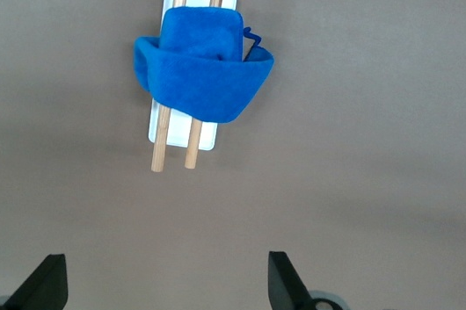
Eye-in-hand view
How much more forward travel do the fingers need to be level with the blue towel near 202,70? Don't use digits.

Ten inches.

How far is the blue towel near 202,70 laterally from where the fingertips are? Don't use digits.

One inch right.

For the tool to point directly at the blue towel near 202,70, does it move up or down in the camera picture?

Up.

